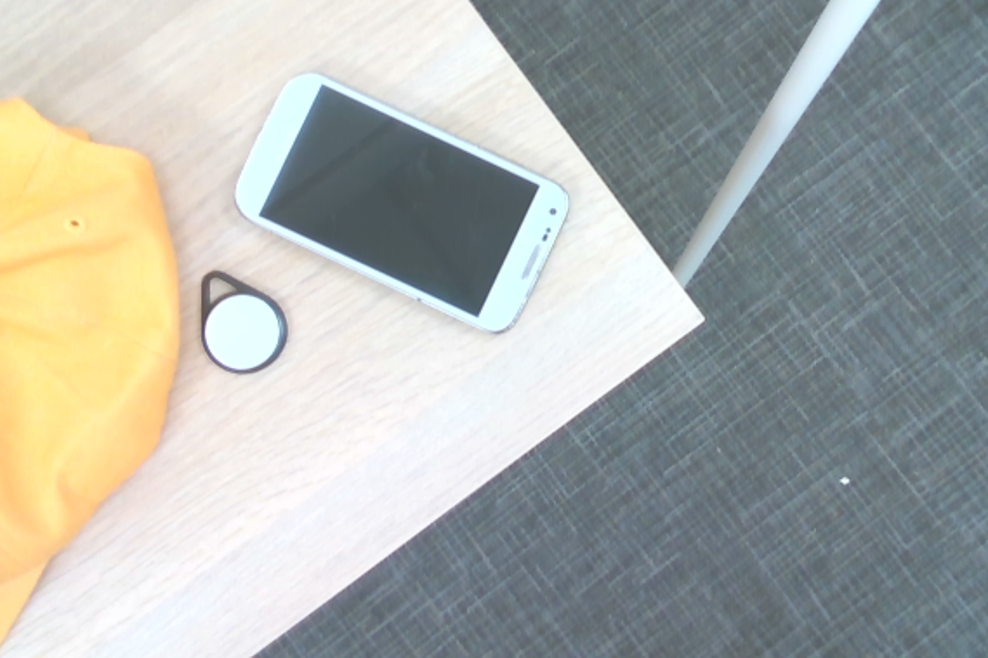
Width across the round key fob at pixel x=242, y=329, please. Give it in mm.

35 millimeters or so.

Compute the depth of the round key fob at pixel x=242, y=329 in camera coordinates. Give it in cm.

About 44.6 centimeters.

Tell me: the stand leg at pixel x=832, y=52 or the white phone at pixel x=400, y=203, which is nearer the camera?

That would be the white phone.

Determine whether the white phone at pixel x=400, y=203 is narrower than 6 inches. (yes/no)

yes

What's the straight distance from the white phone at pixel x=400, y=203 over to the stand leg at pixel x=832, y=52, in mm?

Around 270 millimeters, point to point.

